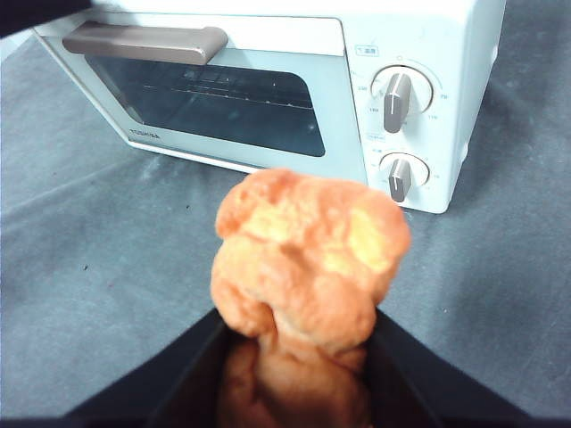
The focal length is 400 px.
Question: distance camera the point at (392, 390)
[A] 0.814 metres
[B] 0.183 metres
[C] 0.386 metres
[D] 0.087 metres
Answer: [D]

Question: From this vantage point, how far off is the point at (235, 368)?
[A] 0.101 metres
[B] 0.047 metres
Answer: [A]

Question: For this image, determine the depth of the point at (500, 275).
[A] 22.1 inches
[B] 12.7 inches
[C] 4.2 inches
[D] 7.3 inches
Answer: [B]

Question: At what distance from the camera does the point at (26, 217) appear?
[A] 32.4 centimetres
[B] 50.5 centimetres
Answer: [B]

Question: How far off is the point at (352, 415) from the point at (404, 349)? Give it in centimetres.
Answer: 2.1 centimetres

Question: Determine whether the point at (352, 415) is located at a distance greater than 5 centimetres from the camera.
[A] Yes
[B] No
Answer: [A]

